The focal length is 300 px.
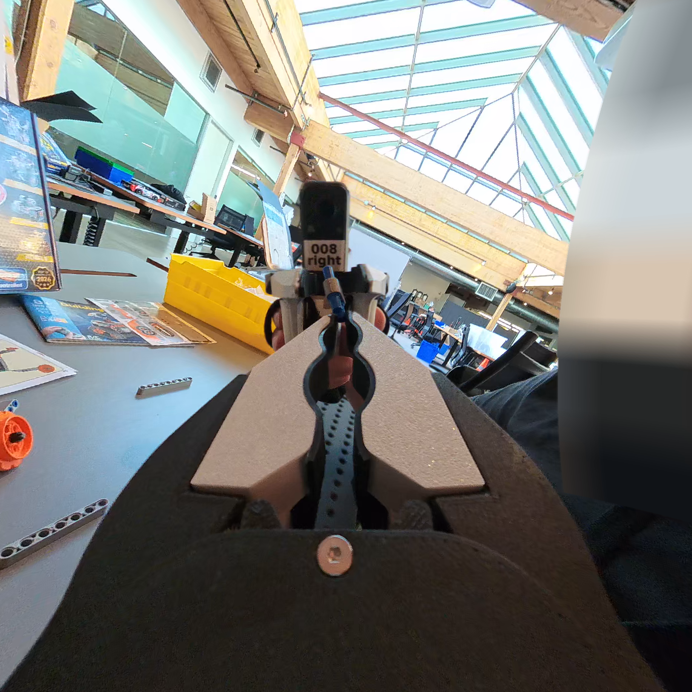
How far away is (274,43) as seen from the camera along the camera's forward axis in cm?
435.2

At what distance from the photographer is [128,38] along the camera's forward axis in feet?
12.76

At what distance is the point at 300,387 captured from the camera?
3.55 inches

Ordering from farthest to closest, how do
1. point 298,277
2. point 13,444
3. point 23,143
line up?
point 23,143 > point 13,444 > point 298,277

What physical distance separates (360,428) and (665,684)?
19.5 cm

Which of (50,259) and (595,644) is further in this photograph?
(50,259)

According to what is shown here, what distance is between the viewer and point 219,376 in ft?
1.52

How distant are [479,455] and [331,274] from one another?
0.334 ft

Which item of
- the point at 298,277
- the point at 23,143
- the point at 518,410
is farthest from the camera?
the point at 23,143

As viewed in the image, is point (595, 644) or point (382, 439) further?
point (382, 439)

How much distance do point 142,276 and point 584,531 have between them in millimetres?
879

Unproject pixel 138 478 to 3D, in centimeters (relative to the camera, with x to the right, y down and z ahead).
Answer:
(-4.5, 2.9, 6.6)

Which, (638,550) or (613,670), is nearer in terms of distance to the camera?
(613,670)

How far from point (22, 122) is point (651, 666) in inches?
28.13

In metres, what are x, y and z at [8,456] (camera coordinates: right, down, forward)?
(-0.223, 0.074, 0.202)

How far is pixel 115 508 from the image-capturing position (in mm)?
61

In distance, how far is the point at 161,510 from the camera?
0.198ft

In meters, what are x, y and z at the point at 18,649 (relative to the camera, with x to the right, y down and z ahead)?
(-0.153, 0.143, 0.143)

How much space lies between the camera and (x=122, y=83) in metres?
4.07

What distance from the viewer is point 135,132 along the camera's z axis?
4.52 m

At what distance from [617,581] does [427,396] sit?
19.8 cm

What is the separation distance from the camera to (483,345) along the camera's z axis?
4.44 metres

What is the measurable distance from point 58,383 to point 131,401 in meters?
0.07
